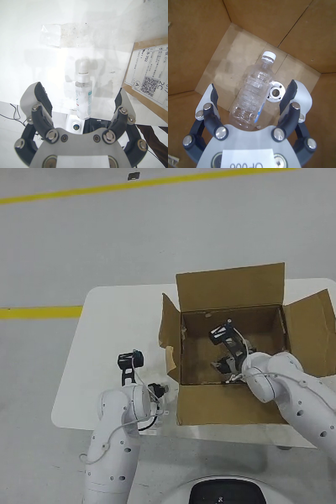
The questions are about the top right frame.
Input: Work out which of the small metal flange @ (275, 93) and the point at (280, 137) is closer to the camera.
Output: It's the point at (280, 137).
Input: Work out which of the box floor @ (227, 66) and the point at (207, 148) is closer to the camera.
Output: It's the point at (207, 148).
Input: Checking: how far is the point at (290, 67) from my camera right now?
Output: I'd say 20.0 centimeters.
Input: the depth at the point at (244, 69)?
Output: Close to 20.7 centimeters.
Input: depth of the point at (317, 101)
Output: Somewhere near 17.3 centimeters.
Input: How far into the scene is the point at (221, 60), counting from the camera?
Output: 20.6 centimeters or so.
